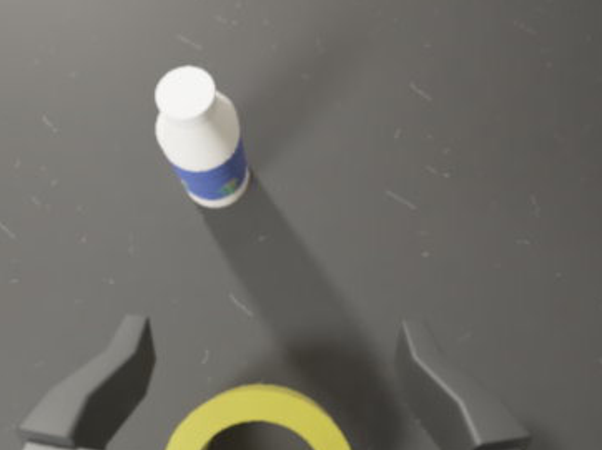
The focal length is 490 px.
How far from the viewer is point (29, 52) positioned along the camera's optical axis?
381 millimetres

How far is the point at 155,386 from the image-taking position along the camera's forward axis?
1.040ft

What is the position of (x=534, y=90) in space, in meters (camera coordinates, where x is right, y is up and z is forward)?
(0.204, 0.112, 0.383)

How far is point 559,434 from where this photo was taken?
31.2 cm

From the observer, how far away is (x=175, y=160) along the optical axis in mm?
271

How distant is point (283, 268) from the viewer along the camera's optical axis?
1.118 feet

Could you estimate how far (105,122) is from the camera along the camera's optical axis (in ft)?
1.197

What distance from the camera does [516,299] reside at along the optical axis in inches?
13.31

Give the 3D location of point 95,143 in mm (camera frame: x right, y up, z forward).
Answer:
(-161, 61, 360)

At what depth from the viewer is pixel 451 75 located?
1.259ft
